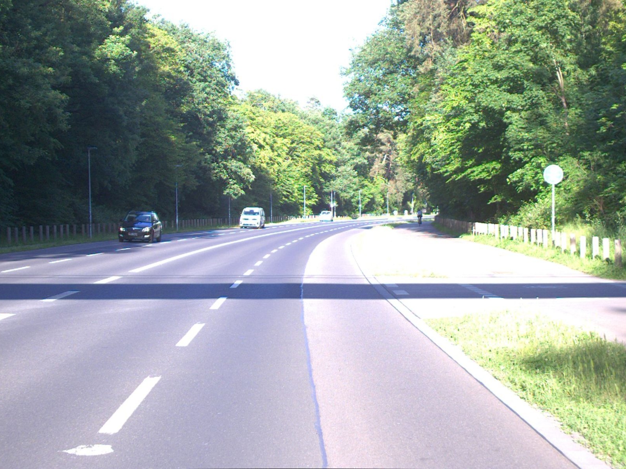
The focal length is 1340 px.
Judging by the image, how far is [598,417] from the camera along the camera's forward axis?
392 inches

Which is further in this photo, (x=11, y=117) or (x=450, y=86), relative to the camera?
(x=450, y=86)

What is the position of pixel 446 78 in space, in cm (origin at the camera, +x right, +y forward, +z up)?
(750, 7535, 870)

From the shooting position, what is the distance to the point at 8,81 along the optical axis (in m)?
49.6

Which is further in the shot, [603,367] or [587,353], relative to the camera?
[587,353]

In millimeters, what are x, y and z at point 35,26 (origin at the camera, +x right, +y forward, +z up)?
(-10328, 49677, 7687)

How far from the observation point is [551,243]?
152 feet

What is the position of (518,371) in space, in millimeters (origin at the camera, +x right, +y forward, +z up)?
(1994, 13062, -1324)

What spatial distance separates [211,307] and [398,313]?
3.06 metres

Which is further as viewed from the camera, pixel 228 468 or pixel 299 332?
pixel 299 332

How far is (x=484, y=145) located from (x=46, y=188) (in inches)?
1055

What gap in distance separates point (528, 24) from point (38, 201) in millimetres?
31046

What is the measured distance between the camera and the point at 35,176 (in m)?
77.1

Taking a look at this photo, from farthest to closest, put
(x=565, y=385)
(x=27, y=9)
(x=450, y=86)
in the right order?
(x=450, y=86)
(x=27, y=9)
(x=565, y=385)

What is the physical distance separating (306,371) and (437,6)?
62.2 metres

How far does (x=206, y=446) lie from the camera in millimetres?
8795

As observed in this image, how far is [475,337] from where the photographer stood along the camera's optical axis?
16.6 meters

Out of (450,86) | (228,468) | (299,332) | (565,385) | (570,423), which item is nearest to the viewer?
(228,468)

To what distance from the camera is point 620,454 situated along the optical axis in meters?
8.57

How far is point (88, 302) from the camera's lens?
875 inches

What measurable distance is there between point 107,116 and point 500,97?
79.5 feet

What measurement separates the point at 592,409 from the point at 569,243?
32129 millimetres

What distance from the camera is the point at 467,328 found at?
58.9ft
